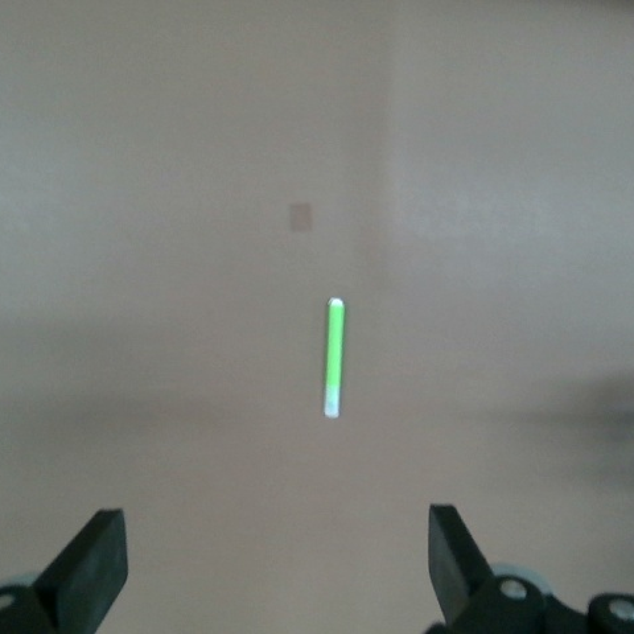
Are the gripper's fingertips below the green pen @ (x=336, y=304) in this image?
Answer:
yes
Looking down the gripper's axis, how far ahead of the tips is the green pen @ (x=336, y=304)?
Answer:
16.2 inches
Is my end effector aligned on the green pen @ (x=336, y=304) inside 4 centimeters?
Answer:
no
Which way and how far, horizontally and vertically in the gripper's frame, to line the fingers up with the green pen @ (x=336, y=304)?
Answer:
right by 1.4 inches and up by 1.8 inches
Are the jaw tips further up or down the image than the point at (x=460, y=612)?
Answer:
up
